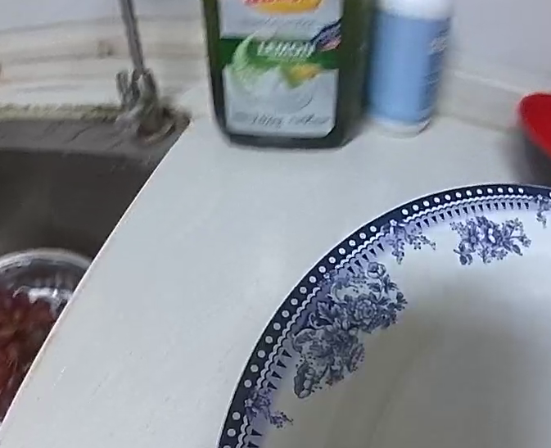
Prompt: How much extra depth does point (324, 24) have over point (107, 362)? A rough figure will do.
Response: about 5 centimeters

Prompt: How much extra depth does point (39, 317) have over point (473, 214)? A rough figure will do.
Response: about 27 centimeters

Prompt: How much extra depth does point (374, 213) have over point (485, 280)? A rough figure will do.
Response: about 17 centimeters

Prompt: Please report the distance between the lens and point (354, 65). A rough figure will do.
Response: about 33 centimeters

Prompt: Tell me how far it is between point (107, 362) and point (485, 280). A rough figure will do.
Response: about 19 centimeters

